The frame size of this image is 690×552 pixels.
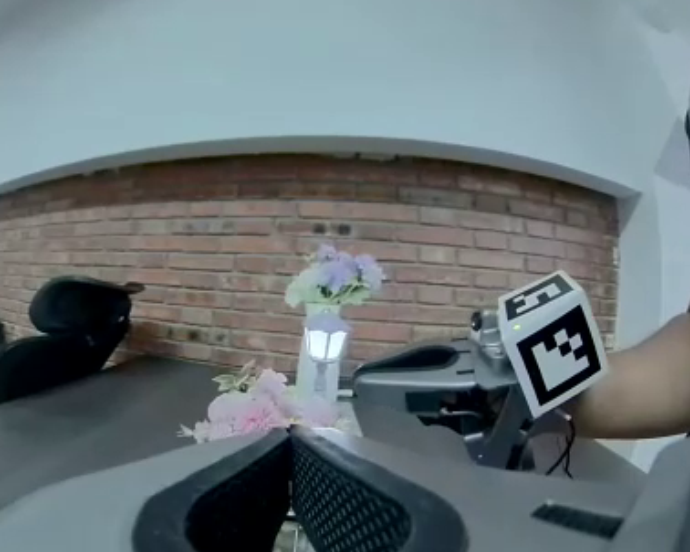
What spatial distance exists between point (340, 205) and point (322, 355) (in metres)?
0.51

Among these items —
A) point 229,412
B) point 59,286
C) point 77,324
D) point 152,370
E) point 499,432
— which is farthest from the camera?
point 152,370

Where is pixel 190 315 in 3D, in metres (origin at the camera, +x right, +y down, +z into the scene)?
(-0.474, 0.121, 0.760)

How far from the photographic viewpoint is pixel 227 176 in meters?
0.79

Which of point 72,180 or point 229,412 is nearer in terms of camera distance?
point 229,412

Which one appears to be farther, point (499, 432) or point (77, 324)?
point (77, 324)

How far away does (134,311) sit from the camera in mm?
744

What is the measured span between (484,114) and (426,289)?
1.717 ft

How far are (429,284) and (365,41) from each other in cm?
73.7

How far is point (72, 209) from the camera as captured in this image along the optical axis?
2.429 ft

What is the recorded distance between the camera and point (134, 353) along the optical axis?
73.5 centimetres

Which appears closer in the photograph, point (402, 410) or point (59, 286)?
point (402, 410)

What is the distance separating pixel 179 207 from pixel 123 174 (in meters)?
0.30

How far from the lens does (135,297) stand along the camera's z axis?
29.44 inches

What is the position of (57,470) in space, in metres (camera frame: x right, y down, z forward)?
(-0.357, 0.257, 0.185)

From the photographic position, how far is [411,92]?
2.289ft

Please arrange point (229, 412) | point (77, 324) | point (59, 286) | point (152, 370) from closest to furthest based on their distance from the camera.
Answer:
point (229, 412) < point (59, 286) < point (77, 324) < point (152, 370)

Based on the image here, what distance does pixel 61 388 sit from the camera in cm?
37.8

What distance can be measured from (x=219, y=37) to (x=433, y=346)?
1036mm

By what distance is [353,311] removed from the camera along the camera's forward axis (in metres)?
0.80

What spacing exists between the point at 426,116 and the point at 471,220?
12.93 inches

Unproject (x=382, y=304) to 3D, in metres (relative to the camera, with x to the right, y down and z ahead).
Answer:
(0.108, 0.080, 0.803)

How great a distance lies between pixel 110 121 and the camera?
2.095 ft
